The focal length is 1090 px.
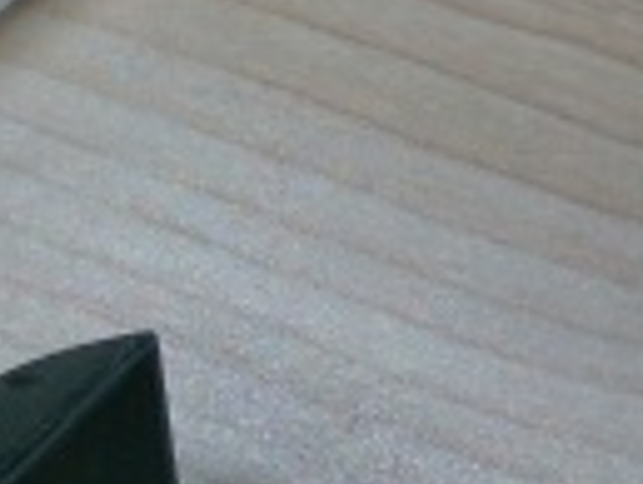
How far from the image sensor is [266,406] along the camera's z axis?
11.1cm

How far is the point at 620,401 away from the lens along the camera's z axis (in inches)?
4.03

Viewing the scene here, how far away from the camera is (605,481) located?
0.325 ft

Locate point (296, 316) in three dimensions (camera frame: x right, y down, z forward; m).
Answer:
(-0.002, 0.008, 0.115)

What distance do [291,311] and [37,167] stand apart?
0.113 feet

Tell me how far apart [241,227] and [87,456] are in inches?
1.89

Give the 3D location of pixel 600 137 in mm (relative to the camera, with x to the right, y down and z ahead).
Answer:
(30, -12, 116)

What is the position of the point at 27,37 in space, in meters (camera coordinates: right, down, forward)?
(-0.032, -0.023, 0.140)

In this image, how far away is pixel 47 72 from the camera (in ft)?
0.448

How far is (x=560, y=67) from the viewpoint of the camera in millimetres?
122

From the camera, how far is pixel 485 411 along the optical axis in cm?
10.6

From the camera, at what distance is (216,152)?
0.127 metres

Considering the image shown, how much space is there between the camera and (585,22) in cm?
12.4

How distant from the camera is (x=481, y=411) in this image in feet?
0.347
